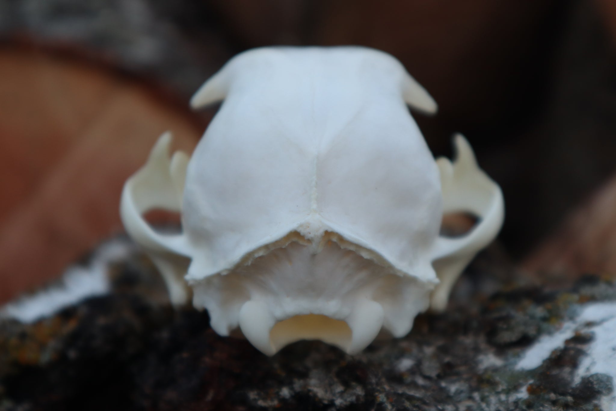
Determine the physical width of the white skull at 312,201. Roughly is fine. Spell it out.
Seven centimetres

